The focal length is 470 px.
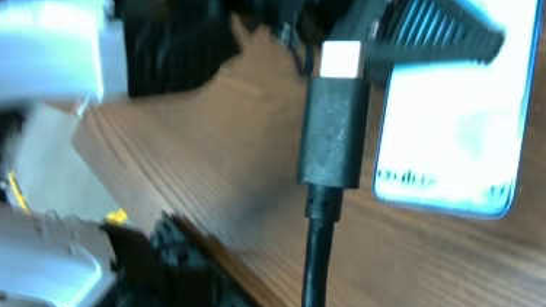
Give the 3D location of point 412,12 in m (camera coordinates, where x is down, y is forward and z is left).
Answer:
(-0.071, 0.238, -0.071)

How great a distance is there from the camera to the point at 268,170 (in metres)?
0.558

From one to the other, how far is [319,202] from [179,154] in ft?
2.011

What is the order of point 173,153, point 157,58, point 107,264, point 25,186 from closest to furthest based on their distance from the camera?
point 157,58 < point 107,264 < point 173,153 < point 25,186

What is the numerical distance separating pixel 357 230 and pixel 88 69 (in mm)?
276

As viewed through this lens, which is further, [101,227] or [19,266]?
[101,227]

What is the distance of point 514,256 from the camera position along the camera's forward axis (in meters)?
0.345

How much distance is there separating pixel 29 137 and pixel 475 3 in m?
3.273

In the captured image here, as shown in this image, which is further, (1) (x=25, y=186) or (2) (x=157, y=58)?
(1) (x=25, y=186)

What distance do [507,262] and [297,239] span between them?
21.7 centimetres

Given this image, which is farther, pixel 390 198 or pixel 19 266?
pixel 19 266

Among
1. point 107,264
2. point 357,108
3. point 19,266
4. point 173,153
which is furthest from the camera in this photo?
point 173,153

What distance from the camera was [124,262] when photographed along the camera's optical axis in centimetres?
41.9

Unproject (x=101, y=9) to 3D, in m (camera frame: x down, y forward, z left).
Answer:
(-0.082, 0.289, 0.098)

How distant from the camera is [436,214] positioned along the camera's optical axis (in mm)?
399

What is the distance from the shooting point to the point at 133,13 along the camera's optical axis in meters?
0.290

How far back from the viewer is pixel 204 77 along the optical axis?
326mm

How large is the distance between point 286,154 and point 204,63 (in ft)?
0.800

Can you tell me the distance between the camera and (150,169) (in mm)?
733

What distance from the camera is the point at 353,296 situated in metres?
0.432

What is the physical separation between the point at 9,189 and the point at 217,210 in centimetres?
297.2

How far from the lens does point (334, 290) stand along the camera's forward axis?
44.8 centimetres

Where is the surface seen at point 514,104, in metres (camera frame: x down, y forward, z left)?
(-0.024, 0.217, -0.116)
